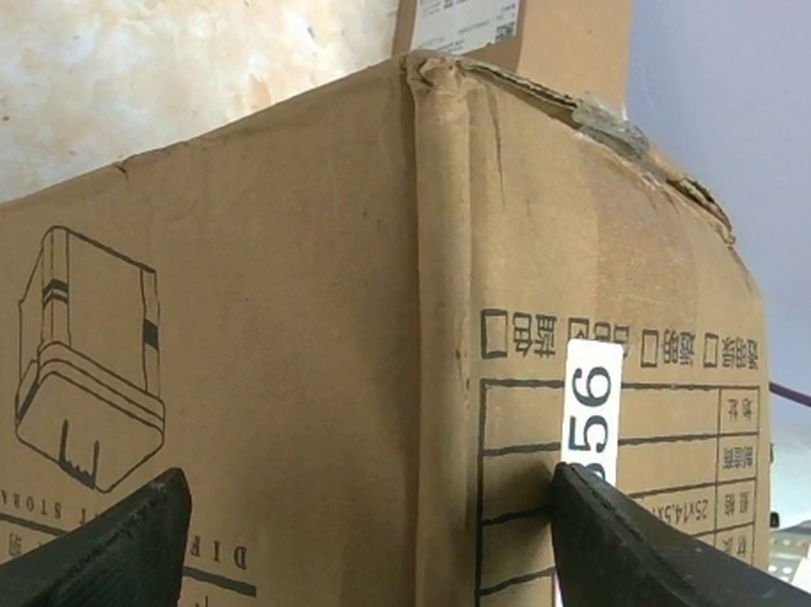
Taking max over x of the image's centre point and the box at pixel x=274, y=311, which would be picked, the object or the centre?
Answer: the centre
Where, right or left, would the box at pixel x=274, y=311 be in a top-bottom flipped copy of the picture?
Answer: left
